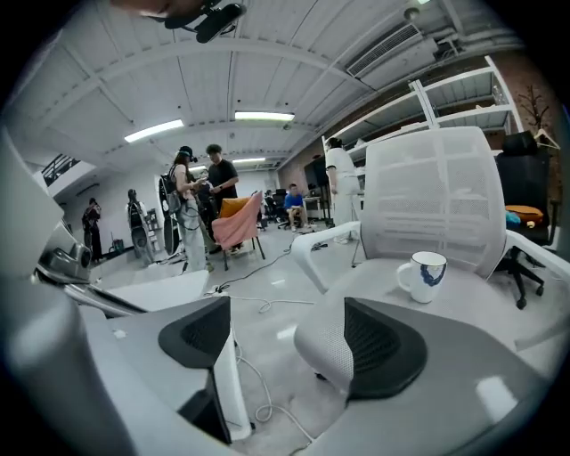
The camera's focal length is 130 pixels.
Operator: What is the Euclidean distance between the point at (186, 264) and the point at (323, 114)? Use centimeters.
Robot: ~438.9 cm
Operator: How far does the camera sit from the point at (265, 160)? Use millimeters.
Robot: Roughly 4981 mm from the viewpoint.
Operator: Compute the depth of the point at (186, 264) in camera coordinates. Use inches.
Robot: 68.4 in from the camera.
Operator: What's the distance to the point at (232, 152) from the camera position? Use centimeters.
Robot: Roughly 429.7 cm from the viewpoint.
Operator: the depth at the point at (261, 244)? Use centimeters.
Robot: I'd estimate 242.2 cm.
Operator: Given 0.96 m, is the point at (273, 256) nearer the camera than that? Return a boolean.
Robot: false
